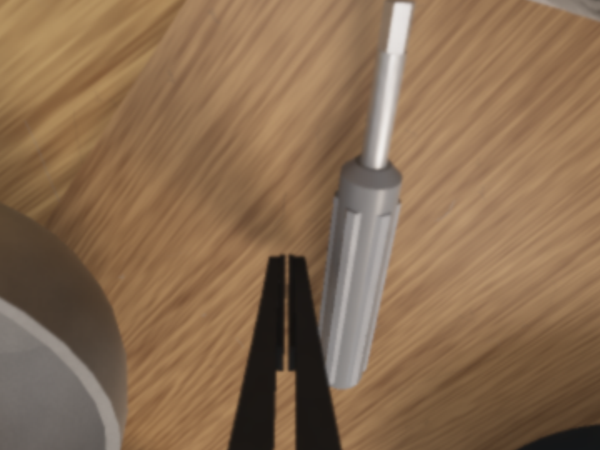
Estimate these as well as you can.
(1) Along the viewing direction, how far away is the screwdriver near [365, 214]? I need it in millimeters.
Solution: 99
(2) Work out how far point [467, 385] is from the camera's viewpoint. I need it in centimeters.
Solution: 16.8
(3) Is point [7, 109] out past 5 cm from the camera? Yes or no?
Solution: Yes.
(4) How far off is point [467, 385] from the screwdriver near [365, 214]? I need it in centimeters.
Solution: 10.2
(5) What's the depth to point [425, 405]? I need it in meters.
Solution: 0.174
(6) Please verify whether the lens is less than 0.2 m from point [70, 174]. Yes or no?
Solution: Yes.
